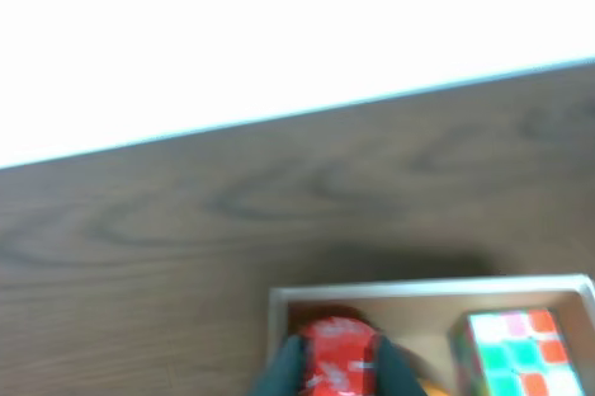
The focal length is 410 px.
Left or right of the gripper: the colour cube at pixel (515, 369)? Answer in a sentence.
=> The colour cube at pixel (515, 369) lies to the gripper's right.
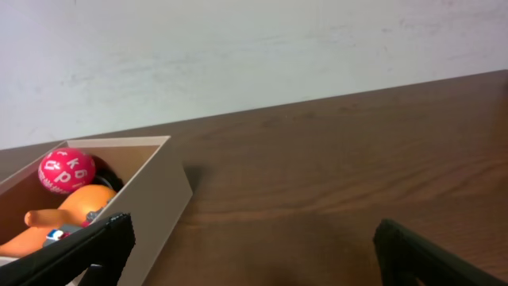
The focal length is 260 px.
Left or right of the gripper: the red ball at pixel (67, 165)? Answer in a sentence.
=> The red ball at pixel (67, 165) lies to the gripper's left.
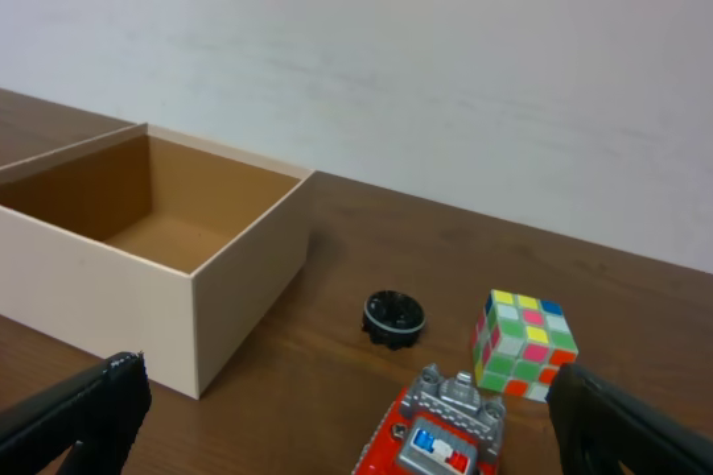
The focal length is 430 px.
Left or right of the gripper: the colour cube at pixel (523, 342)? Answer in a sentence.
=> The colour cube at pixel (523, 342) lies to the gripper's right.
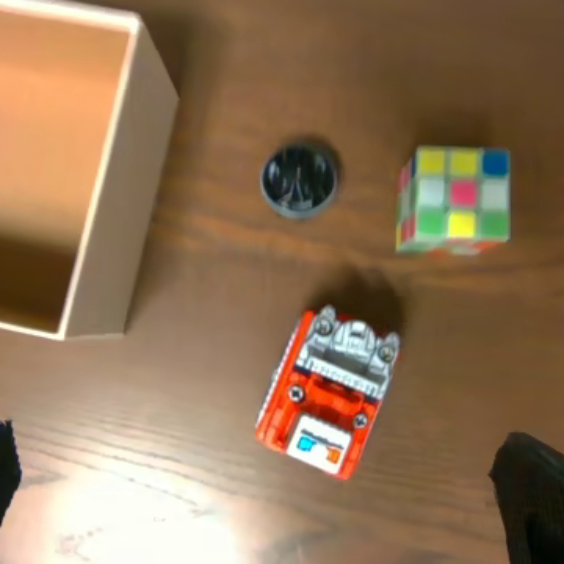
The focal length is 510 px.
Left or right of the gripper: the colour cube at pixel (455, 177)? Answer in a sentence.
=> The colour cube at pixel (455, 177) lies to the gripper's right.
